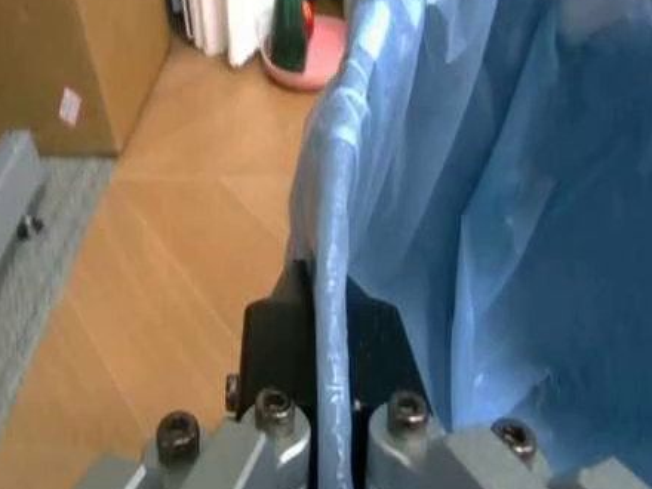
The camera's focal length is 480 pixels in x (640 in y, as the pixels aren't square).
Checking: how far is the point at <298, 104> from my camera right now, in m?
0.923 m

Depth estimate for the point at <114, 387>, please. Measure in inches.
21.9 in

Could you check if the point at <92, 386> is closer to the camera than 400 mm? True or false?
false

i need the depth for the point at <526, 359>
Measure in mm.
264 mm

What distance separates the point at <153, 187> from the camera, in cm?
78.3 cm

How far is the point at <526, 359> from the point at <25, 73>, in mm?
806 mm

